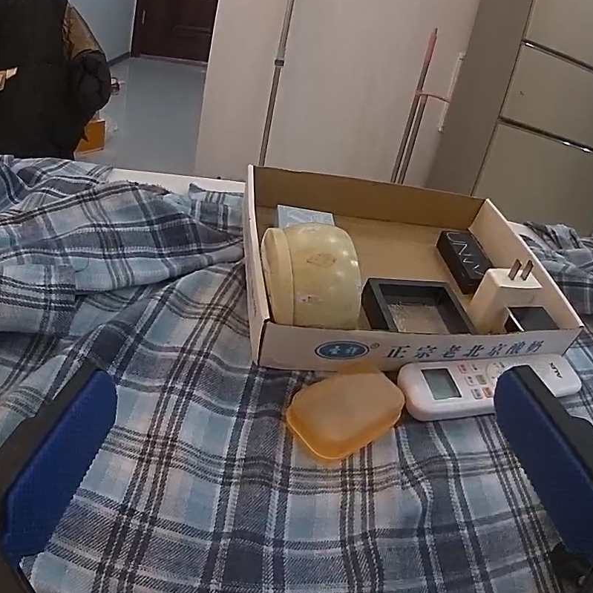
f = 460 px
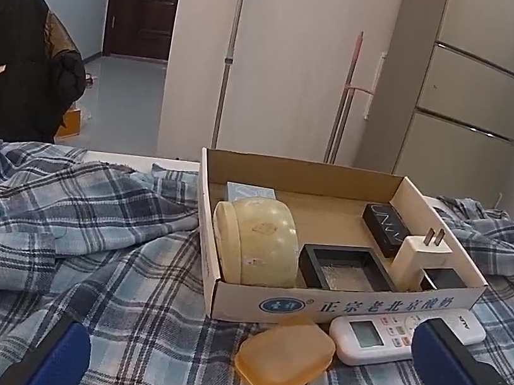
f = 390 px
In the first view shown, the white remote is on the right.
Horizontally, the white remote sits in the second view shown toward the right.
